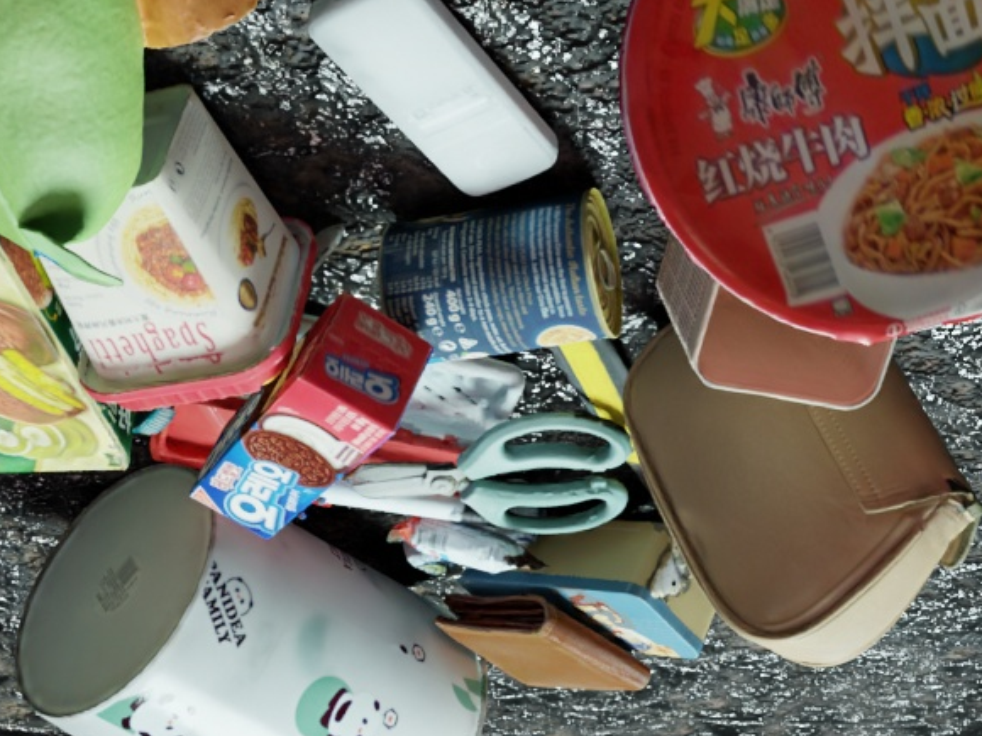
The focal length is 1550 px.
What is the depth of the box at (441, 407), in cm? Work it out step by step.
Opposite edges: (148, 457), (524, 395)
Actual span parallel to the image plane ≈ 22.9 cm
Apparent span = √((524 − 148)² + (457 − 395)²) = 381 px
Depth = focal length × actual span ÷ apparent span = 1550 × 22.9 ÷ 381 = 93.2 cm
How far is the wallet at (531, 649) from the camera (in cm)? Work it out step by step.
Opposite edges: (437, 619), (649, 681)
Actual span parallel to the image plane ≈ 15.0 cm
Apparent span = √((649 − 437)² + (681 − 619)²) = 221 px
Depth = focal length × actual span ÷ apparent span = 1550 × 15.0 ÷ 221 = 105.2 cm
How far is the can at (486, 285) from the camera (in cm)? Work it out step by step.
Opposite edges: (380, 299), (621, 265)
Actual span parallel to the image plane ≈ 12.3 cm
Apparent span = √((621 − 380)² + (299 − 265)²) = 243 px
Depth = focal length × actual span ÷ apparent span = 1550 × 12.3 ÷ 243 = 78.5 cm
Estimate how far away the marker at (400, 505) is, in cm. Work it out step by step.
Opposite edges: (319, 498), (485, 520)
Actual span parallel to the image plane ≈ 10.4 cm
Apparent span = √((485 − 319)² + (520 − 498)²) = 167 px
Depth = focal length × actual span ÷ apparent span = 1550 × 10.4 ÷ 167 = 96.5 cm
